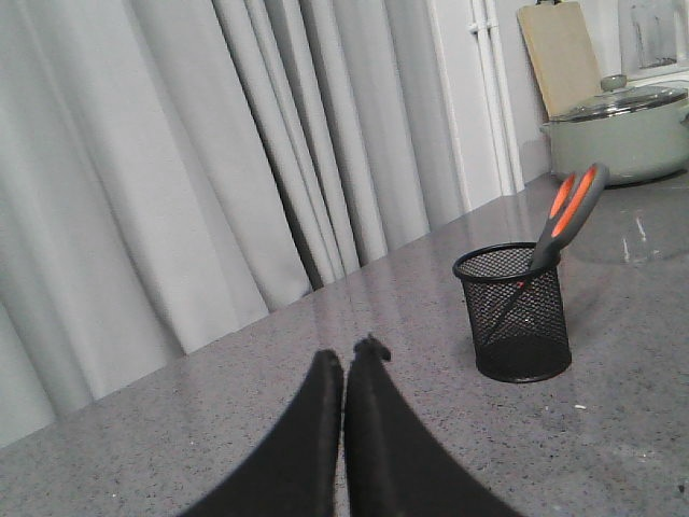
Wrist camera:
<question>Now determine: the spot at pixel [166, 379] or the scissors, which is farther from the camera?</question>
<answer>the spot at pixel [166, 379]</answer>
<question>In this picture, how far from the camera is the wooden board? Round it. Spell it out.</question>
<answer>one hundred twenty centimetres</answer>
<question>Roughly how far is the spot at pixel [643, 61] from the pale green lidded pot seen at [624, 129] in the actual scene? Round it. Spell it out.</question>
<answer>forty centimetres</answer>
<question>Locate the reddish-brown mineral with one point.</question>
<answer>can't see any reddish-brown mineral</answer>
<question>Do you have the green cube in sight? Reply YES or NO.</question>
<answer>NO</answer>
